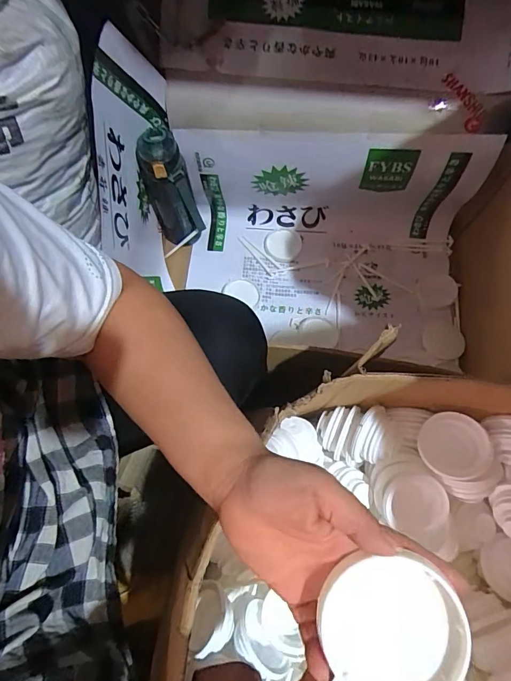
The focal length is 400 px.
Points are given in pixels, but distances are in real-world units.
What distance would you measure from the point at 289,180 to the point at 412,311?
0.351 m

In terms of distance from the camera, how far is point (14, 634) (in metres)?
0.367

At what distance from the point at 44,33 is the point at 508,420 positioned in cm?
68.7

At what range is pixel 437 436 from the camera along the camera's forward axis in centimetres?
45.0

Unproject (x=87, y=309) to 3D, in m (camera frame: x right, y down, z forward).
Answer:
(-0.130, -0.024, 0.310)

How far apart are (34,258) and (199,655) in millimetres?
406

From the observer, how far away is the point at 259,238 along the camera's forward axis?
2.802 ft

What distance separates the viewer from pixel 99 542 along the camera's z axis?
466mm

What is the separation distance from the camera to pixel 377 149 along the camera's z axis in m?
0.658

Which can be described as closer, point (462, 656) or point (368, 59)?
point (462, 656)

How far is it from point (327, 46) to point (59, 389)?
60.3 cm

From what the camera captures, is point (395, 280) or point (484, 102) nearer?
point (484, 102)

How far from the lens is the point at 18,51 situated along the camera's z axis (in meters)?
0.437

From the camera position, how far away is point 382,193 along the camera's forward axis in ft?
2.476

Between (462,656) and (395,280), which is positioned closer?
(462,656)

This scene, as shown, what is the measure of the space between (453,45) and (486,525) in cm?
67.1

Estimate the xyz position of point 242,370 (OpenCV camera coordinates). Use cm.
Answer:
(-1.4, 3.2, 42.6)

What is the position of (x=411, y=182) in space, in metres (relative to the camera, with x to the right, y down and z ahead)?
(0.281, -0.285, 0.721)

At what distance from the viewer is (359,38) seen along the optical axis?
0.589 m

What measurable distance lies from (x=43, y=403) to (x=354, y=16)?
26.34 inches

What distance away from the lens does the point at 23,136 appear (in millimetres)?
481

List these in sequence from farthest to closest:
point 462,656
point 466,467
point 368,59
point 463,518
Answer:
point 368,59
point 463,518
point 466,467
point 462,656

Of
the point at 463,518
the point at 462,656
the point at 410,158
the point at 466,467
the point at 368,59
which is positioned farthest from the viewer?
the point at 410,158
